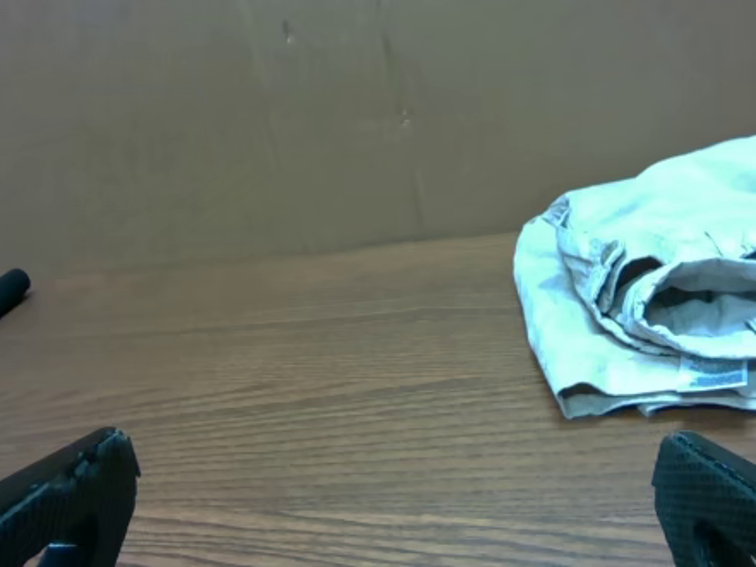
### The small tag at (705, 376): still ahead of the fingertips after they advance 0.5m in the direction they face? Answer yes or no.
no

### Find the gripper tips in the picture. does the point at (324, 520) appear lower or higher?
lower

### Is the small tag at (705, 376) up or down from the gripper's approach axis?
down

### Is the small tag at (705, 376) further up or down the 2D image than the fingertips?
up

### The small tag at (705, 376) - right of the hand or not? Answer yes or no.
yes

